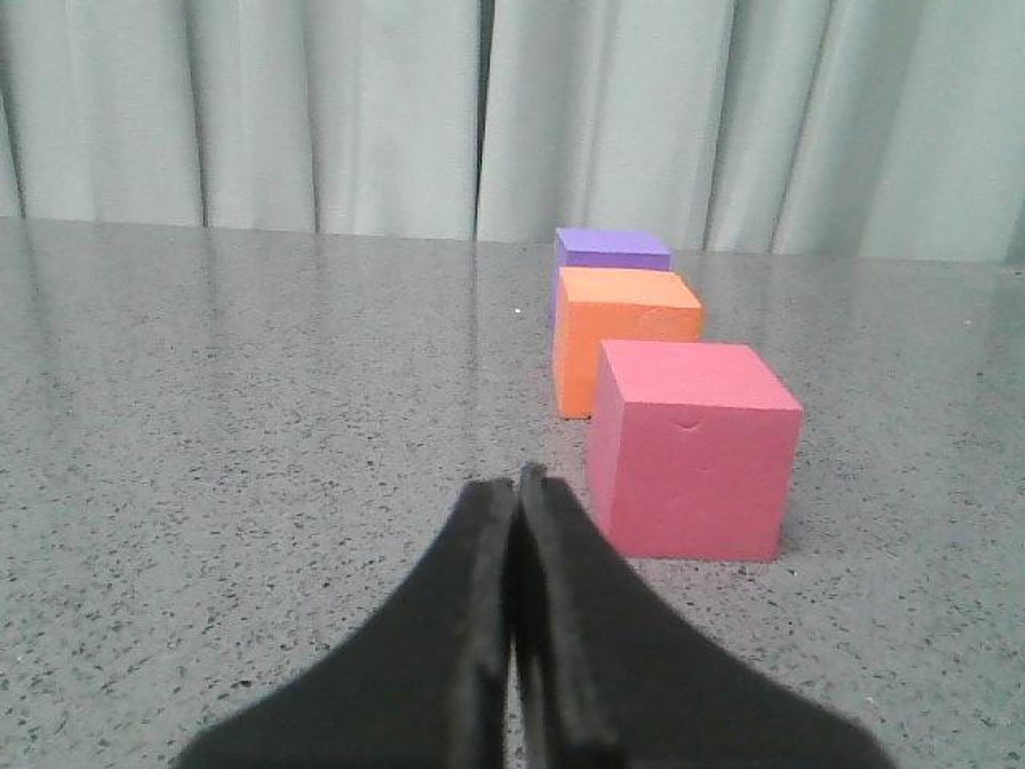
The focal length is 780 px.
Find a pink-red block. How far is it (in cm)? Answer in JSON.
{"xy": [695, 425], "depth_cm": 25.9}
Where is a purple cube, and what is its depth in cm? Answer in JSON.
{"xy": [578, 247], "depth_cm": 45.6}
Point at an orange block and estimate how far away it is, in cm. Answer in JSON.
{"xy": [606, 303], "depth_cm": 36.0}
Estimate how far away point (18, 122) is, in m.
0.67
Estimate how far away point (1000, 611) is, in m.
0.26
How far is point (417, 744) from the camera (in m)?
0.06
